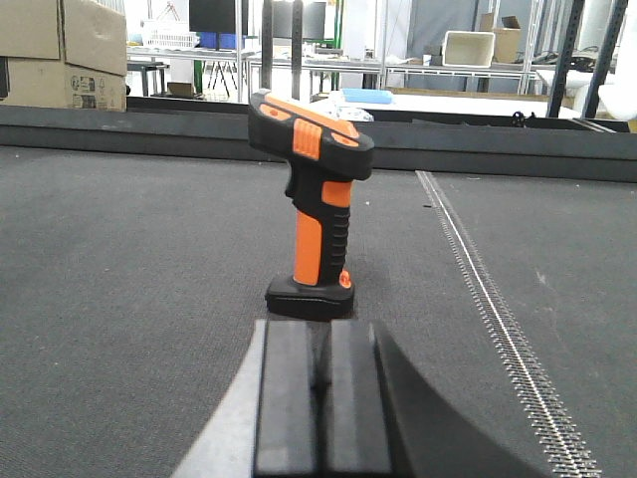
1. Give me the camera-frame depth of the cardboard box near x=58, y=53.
approx. 0.915 m
